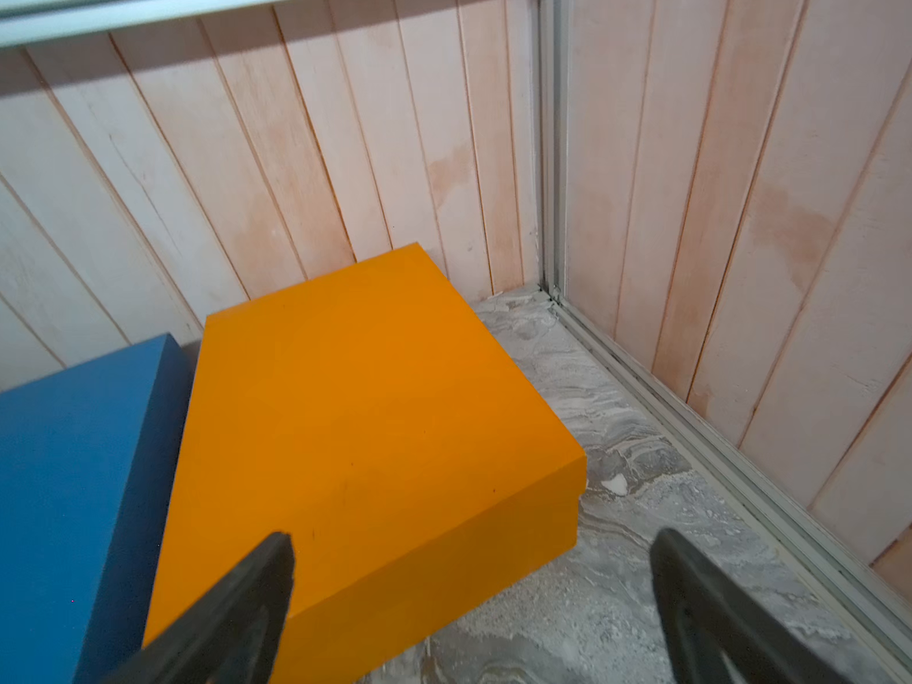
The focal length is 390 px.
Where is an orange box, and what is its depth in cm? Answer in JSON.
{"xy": [375, 436], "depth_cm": 28.0}
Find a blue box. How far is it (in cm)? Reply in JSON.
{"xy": [59, 454], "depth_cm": 31.0}
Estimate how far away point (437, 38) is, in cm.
42.2
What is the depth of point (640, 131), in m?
0.406
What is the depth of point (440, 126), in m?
0.471
